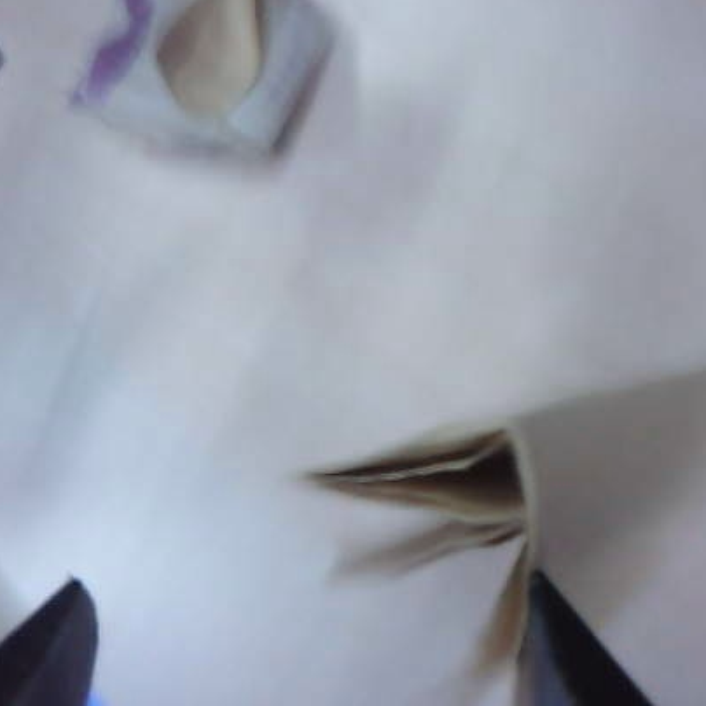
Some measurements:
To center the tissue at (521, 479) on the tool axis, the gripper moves 38 mm right and 56 mm down.
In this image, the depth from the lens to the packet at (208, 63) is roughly 243 mm.
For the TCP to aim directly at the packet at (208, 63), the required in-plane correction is 51 mm left and 12 mm up.
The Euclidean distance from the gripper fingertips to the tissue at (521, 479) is 101 mm.
